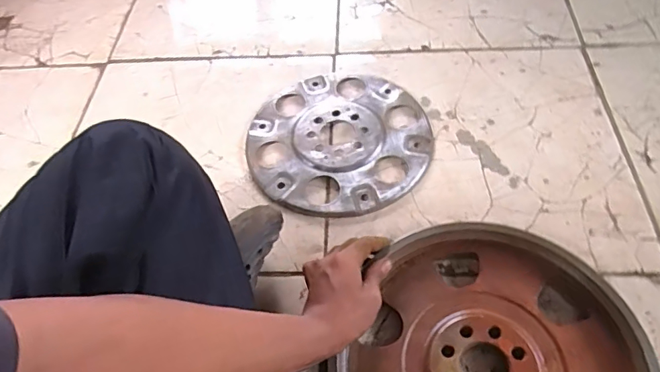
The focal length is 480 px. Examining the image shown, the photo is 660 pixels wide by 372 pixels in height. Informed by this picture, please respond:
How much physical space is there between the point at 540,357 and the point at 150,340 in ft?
1.26

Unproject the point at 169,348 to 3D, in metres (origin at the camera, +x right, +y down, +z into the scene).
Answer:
(-0.108, 0.109, 0.324)

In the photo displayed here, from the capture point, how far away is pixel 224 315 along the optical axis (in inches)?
15.26

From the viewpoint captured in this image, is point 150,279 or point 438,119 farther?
point 438,119

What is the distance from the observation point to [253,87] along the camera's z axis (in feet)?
2.62

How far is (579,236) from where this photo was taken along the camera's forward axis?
59.3 cm

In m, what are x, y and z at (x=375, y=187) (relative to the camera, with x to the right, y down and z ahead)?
(0.061, 0.001, 0.654)

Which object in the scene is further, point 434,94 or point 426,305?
point 434,94

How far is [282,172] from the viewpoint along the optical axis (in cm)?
68.1

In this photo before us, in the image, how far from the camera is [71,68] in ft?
2.88

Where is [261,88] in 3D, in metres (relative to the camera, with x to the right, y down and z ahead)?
(-0.113, -0.159, 0.792)

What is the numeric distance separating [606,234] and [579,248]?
0.04m

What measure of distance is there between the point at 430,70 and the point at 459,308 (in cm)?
40.8

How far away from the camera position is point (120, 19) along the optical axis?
3.078 ft

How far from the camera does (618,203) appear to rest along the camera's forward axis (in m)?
0.61

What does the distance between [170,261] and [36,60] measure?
27.19 inches

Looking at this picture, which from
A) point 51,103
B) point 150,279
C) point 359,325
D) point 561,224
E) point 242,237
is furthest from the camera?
point 51,103

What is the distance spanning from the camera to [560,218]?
0.61 m

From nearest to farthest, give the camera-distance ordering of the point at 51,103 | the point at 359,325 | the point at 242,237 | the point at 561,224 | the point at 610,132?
1. the point at 359,325
2. the point at 242,237
3. the point at 561,224
4. the point at 610,132
5. the point at 51,103

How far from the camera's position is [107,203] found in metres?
0.38

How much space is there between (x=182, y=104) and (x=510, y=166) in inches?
20.49

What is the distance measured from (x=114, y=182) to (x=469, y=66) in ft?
1.94
